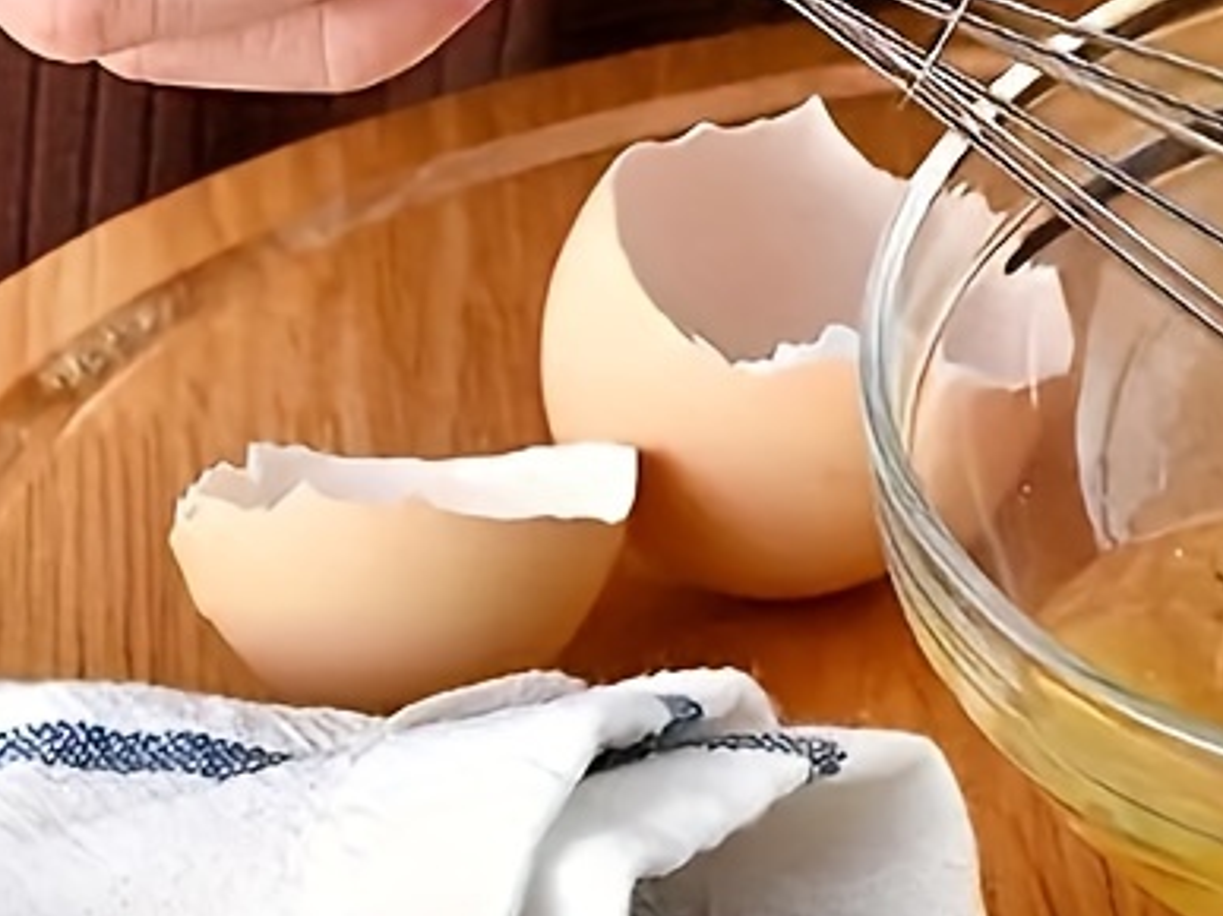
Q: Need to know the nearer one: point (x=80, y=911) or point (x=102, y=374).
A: point (x=80, y=911)
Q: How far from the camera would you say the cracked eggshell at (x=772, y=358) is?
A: 50.4cm
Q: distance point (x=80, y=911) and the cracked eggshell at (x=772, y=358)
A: 8.7cm
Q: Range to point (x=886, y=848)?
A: 47.1cm
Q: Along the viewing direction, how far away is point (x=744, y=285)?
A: 52.9cm
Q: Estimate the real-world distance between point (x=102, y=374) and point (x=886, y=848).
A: 11.9cm
